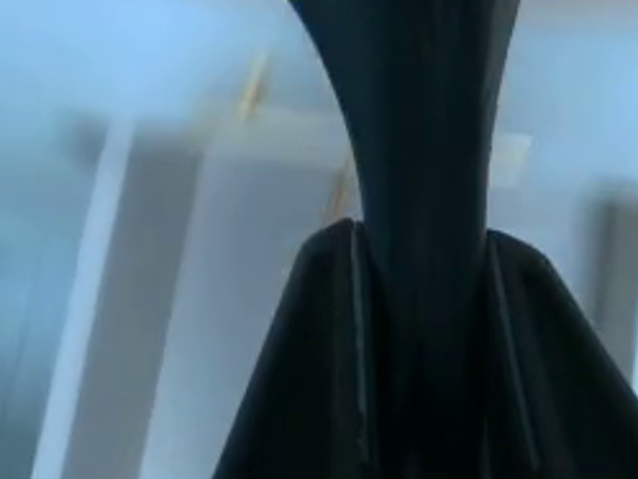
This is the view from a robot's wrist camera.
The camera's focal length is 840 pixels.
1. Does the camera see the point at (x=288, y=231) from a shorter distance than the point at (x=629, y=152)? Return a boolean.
False
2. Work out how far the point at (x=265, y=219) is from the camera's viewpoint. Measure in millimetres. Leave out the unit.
629
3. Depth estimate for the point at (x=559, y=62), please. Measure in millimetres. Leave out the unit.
281
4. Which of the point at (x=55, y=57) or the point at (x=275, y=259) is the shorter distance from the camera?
point at (x=55, y=57)
